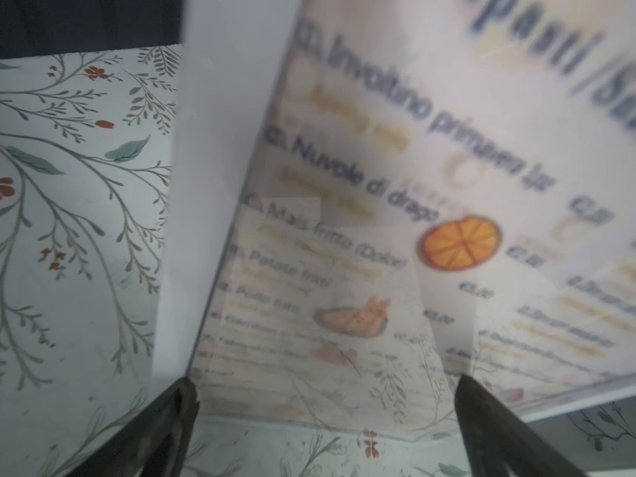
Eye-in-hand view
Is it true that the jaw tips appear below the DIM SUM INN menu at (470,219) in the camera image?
Yes
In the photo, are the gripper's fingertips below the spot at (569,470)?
No
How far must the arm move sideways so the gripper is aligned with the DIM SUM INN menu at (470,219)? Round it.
Right by 3 centimeters
